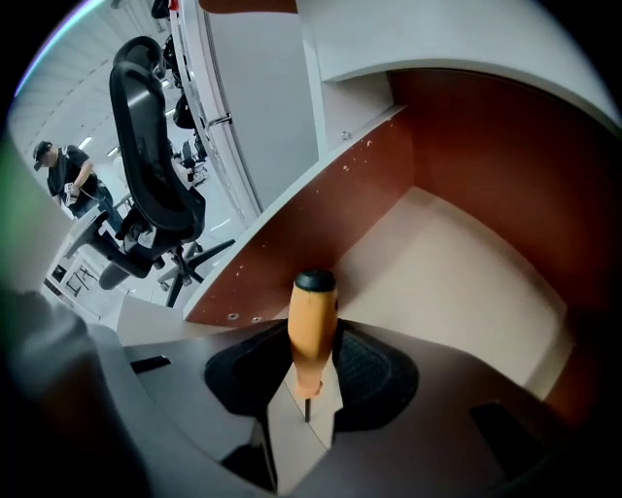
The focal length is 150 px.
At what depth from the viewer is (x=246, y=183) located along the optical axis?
0.416 metres

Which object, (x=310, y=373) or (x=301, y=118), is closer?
(x=310, y=373)

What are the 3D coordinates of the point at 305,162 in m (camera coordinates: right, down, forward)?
(-0.027, -0.319, 0.495)

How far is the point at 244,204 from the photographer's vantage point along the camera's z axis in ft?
1.473

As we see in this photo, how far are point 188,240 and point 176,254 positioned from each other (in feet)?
0.483

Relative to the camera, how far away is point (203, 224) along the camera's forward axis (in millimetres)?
555

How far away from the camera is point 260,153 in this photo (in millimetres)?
388

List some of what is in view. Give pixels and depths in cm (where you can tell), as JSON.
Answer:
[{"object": "screwdriver", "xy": [313, 325], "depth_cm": 7.6}, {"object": "open drawer", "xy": [457, 272]}]

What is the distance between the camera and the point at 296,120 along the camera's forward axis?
37.9cm

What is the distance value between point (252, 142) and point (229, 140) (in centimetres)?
6.5

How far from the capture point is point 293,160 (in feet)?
1.516

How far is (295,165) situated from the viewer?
18.89 inches

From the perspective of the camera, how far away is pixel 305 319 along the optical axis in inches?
2.94

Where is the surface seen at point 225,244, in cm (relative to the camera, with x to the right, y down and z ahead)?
(-56.1, -3.4, 87.1)

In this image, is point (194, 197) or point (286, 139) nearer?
point (286, 139)

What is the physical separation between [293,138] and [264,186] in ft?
0.612

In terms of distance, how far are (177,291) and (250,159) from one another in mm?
715
